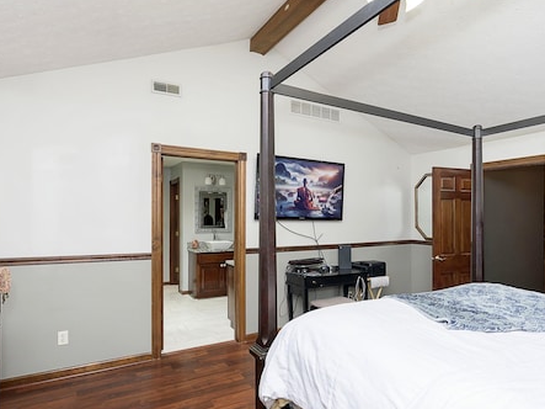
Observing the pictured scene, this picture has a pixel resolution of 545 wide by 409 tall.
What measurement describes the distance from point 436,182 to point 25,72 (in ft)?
13.5

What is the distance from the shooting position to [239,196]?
12.9 ft

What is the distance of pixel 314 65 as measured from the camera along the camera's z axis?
13.9ft

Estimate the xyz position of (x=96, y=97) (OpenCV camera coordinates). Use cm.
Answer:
(-154, -93, 332)

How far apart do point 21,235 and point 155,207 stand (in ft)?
3.45

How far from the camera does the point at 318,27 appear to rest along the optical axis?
3582 millimetres

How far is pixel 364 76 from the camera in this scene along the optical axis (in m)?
3.99

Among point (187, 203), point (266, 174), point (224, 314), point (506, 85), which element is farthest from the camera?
point (187, 203)

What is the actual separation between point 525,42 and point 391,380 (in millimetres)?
2974

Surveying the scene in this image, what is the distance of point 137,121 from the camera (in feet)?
11.4

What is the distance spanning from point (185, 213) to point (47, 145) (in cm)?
336

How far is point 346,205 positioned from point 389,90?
1.46 meters

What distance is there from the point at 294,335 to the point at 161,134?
2631 millimetres

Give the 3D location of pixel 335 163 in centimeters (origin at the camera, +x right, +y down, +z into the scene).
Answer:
(79, -51, 457)

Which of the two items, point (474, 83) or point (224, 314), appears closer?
point (474, 83)

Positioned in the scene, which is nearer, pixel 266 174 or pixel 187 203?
pixel 266 174

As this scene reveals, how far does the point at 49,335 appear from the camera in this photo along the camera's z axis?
123 inches

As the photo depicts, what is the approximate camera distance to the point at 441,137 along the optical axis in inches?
181

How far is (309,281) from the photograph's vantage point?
3913 millimetres

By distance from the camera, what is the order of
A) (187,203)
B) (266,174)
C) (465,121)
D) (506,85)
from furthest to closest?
1. (187,203)
2. (465,121)
3. (506,85)
4. (266,174)

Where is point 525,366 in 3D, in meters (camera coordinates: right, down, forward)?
(0.74, 0.47, 1.04)

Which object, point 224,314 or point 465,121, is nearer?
point 465,121

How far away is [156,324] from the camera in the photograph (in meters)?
3.50
